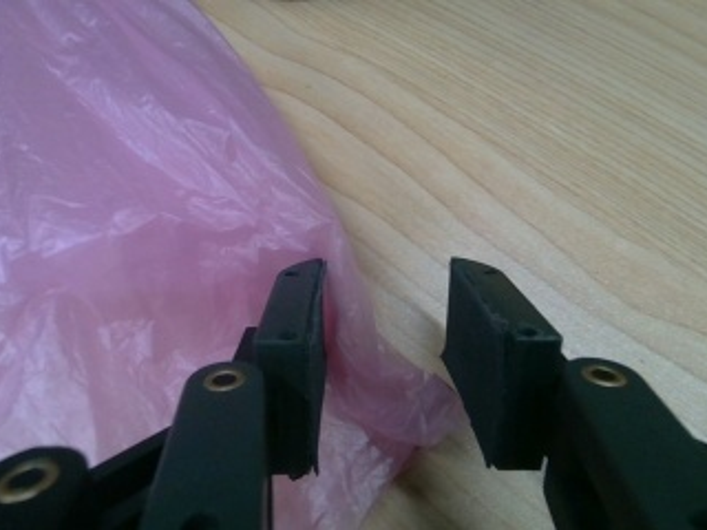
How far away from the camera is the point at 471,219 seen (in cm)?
12.8

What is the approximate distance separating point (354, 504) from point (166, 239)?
0.07 meters

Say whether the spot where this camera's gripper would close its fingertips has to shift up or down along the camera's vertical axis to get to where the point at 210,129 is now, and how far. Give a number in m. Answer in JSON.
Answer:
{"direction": "up", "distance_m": 0.043}

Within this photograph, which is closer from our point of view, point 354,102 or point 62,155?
point 62,155

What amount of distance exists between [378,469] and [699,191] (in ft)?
0.39

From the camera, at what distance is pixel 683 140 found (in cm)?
14.1

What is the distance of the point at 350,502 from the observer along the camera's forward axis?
81 millimetres

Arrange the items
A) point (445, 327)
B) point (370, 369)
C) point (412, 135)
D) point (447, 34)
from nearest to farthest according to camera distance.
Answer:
1. point (370, 369)
2. point (445, 327)
3. point (412, 135)
4. point (447, 34)

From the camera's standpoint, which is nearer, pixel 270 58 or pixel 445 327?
pixel 445 327

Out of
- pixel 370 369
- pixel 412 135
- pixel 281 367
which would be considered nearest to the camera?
pixel 281 367

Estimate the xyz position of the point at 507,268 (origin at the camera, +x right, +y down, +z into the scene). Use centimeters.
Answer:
(3.9, 0.1, 12.1)

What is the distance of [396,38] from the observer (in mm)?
162

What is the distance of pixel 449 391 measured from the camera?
3.55 inches

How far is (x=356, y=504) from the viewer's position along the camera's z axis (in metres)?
0.08

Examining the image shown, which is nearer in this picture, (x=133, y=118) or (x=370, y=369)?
(x=370, y=369)

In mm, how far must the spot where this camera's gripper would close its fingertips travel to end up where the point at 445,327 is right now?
17

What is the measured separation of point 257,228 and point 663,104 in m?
0.13

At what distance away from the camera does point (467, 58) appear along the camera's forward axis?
6.19 inches

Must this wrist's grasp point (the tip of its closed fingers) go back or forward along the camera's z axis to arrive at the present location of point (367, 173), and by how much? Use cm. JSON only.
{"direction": "forward", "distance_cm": 2.3}

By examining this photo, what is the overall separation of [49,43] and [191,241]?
0.341ft

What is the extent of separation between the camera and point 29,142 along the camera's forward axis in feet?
0.42

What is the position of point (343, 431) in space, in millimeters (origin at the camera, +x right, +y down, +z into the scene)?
(-2, 30, 86)

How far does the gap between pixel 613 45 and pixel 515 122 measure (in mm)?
51

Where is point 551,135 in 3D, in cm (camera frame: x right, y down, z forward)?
(5.8, -3.8, 14.2)

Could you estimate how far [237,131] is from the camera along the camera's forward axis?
0.13 meters

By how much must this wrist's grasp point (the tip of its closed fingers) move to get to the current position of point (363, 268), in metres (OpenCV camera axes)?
(-0.005, -0.006, 0.006)

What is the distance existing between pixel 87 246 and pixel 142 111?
0.05 m
